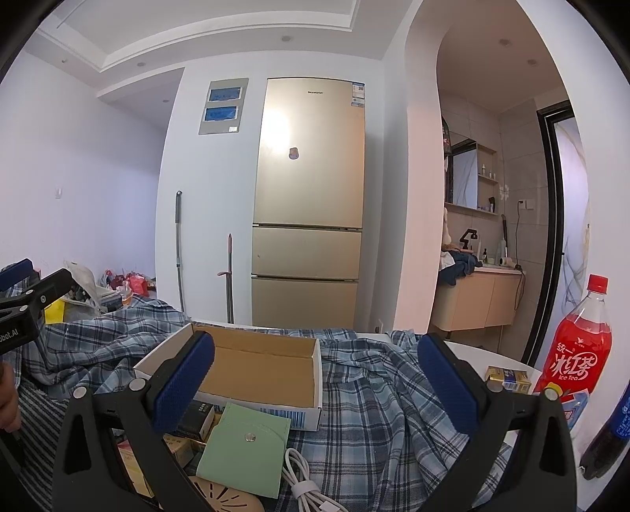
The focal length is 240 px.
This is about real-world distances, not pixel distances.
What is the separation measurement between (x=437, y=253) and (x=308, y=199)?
77.5 centimetres

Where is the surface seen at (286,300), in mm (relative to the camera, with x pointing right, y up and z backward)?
(-133, -182, -1172)

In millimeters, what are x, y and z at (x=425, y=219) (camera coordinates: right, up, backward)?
(607, 240, -1212)

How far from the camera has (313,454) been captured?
19.5cm

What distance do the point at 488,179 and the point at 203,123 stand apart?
7.705ft

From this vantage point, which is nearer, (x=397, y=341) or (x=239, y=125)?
(x=397, y=341)

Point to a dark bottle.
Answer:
(610,433)

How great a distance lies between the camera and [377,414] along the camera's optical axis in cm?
25.9

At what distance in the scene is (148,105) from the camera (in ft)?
6.421

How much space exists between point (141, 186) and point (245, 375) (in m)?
3.517

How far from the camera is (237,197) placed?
1587 mm

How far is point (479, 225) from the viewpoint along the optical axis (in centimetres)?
164.2

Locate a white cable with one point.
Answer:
(307, 480)

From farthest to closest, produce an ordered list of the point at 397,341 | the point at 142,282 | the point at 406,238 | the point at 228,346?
1. the point at 142,282
2. the point at 406,238
3. the point at 397,341
4. the point at 228,346

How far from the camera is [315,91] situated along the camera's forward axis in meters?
1.025

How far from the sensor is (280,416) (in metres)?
0.228

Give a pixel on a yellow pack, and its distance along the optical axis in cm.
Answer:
(507,377), 26.8 cm

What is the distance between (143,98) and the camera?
69.42 inches

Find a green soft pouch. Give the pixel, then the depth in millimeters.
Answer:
[243,449], 162 millimeters

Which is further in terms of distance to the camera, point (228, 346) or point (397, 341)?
point (397, 341)

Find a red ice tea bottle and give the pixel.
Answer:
(579,346)

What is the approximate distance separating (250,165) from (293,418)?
5.367 ft
